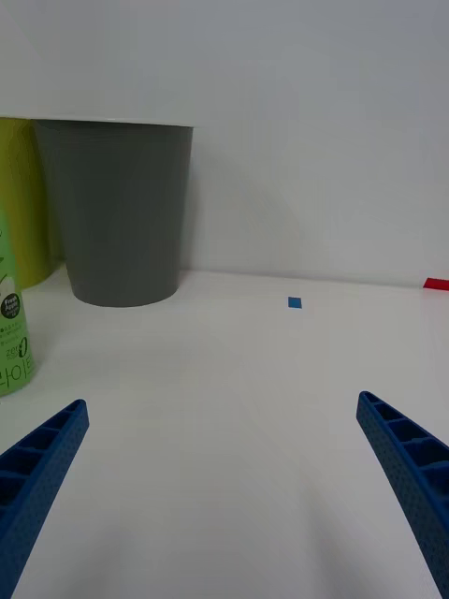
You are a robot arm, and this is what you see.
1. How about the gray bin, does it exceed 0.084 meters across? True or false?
True.
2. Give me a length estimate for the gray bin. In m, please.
0.226 meters.
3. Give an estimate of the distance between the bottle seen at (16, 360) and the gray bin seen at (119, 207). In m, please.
0.208 meters.
